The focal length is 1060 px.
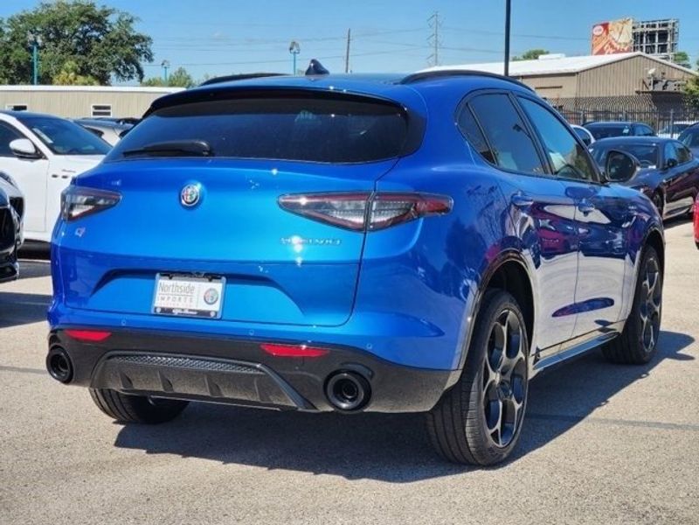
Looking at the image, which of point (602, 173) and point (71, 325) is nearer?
point (71, 325)

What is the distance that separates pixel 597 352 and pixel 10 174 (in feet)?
25.8

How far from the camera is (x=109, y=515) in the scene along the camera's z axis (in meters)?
4.17

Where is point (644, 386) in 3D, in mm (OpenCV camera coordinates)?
(1804, 756, 6500)

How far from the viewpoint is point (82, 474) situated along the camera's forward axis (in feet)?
15.4

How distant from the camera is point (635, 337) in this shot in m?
6.92

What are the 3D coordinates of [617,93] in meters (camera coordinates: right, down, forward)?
(18.18, -11.48, 72.12)

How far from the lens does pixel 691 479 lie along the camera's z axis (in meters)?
4.64

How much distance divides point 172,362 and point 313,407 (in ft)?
1.99

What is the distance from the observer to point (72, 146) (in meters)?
12.9

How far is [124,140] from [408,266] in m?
1.62

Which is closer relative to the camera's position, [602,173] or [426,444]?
[426,444]

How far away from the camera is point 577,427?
18.0ft

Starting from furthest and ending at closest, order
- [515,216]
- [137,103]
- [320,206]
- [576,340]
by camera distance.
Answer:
[137,103] → [576,340] → [515,216] → [320,206]

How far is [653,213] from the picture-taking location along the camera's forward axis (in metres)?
7.09

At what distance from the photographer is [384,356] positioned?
13.4 ft

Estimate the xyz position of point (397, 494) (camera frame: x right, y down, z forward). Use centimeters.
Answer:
(20, 96, 441)

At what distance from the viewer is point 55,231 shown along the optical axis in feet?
15.4

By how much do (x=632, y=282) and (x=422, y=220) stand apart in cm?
296

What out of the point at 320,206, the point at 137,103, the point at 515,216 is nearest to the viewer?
the point at 320,206

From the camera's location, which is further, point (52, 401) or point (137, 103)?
point (137, 103)

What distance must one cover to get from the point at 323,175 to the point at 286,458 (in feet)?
4.83

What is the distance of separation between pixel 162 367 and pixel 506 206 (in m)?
1.68
